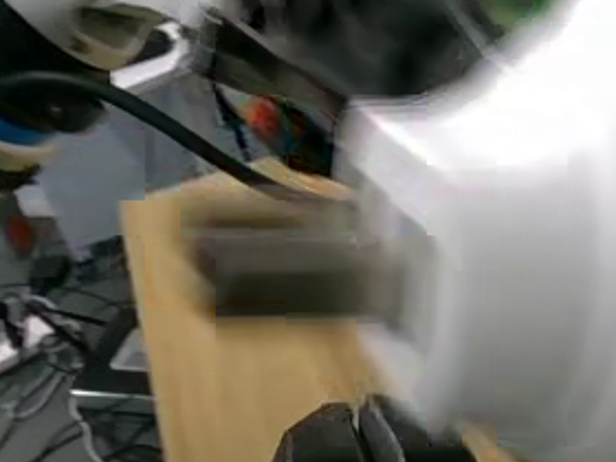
Report the depth value at the point at column 45, row 58. No need to be exact.
28 cm
Checking: how far is the point at column 518, row 405 from my camera right now? No need to be exact.
7 cm
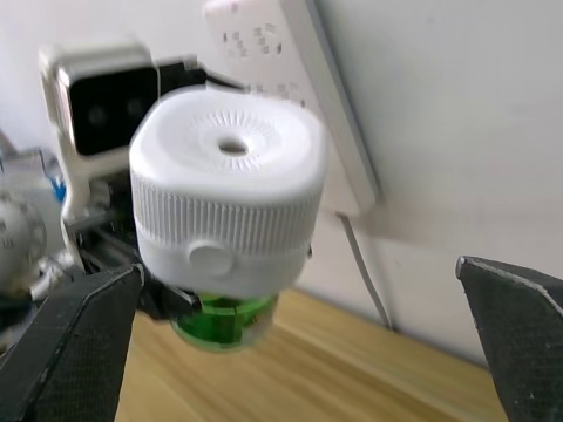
Report the depth value at the point at column 149, row 123. No need to be exact.
12 cm
Checking: how far is the point at column 153, row 155 from my camera right now? No need to be exact.
11 cm
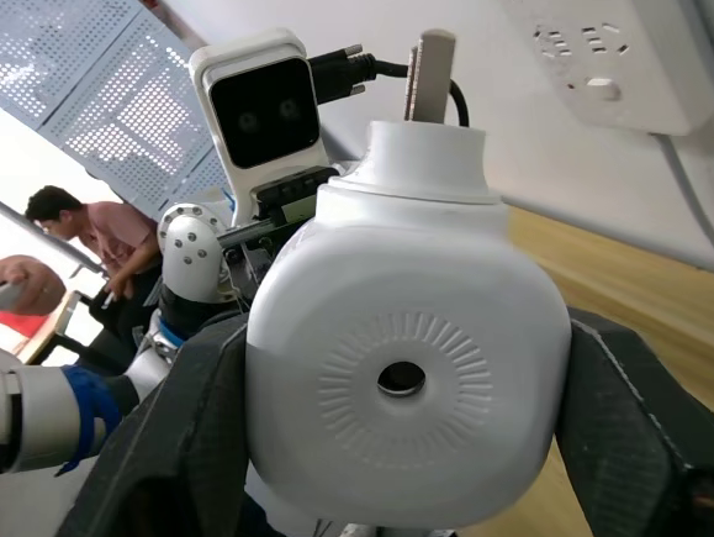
Report the depth value at the point at column 465, row 230. No need to be exact.
8 cm
Checking: how far is the point at column 363, row 462 from my camera right now? No need to be exact.
9 cm
